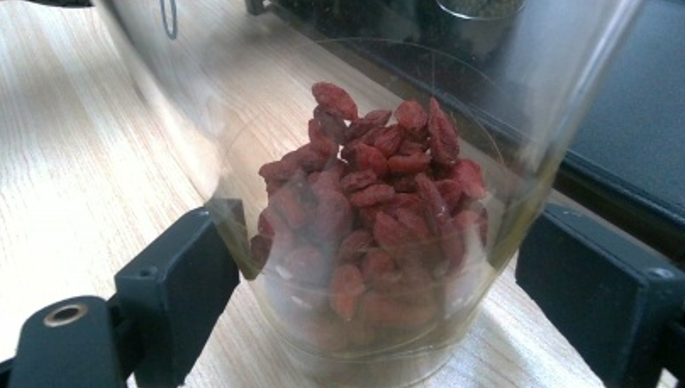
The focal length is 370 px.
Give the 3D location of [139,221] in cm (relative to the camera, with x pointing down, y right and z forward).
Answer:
(1.1, -8.2, 15.0)

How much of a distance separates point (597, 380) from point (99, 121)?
24.1 centimetres

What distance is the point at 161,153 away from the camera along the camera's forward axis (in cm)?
17.7

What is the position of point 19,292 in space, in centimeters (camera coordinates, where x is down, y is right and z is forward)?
(3.5, -11.6, 13.2)

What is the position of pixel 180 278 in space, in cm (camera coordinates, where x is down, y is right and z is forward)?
(1.6, -3.0, 6.8)

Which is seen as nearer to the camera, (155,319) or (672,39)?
(155,319)

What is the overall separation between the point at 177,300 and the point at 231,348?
5.5cm

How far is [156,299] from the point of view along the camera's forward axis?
6.3cm

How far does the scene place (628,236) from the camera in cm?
12.5

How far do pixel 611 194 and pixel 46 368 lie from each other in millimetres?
152

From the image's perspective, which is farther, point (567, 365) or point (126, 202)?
point (126, 202)

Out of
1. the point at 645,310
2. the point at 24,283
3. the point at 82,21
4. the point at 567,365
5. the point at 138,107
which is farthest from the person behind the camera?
the point at 82,21

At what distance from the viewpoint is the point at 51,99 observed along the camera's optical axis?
0.216 metres

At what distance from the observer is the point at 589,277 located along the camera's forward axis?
7.1 centimetres

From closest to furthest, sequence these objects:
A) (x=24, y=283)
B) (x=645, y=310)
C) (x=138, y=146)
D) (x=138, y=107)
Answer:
(x=645, y=310) → (x=24, y=283) → (x=138, y=146) → (x=138, y=107)

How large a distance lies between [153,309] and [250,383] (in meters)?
0.055

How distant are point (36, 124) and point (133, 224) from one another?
0.356 ft

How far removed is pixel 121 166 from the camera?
0.172 m

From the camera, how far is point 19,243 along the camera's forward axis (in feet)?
0.483

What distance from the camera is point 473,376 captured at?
103mm

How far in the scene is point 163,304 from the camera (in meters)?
0.064

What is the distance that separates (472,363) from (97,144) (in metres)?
0.193

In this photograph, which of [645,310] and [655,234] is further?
[655,234]
